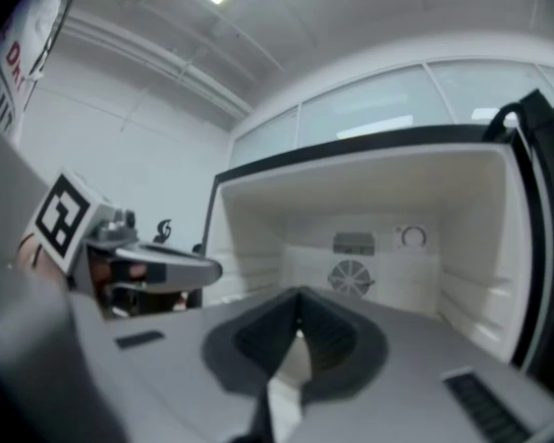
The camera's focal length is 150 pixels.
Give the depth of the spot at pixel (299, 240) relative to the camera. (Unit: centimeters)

36.8 cm

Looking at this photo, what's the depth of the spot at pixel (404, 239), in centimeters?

22.5 cm

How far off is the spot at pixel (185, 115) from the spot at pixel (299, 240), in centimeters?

215.1 cm

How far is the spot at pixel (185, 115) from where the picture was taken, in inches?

60.6 in

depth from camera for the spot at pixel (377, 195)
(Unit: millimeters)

175 mm

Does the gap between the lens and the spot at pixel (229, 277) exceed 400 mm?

No

